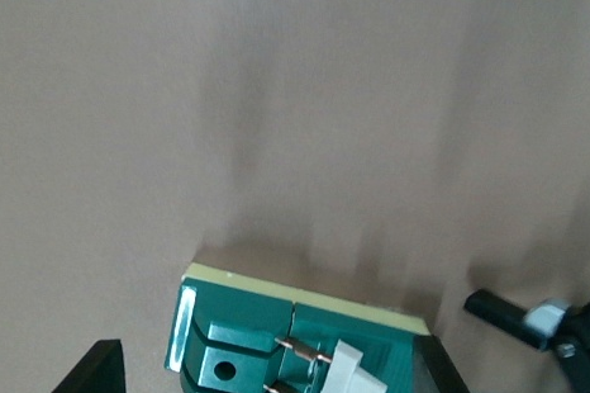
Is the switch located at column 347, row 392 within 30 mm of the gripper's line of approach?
no
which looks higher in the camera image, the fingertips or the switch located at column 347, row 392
the fingertips
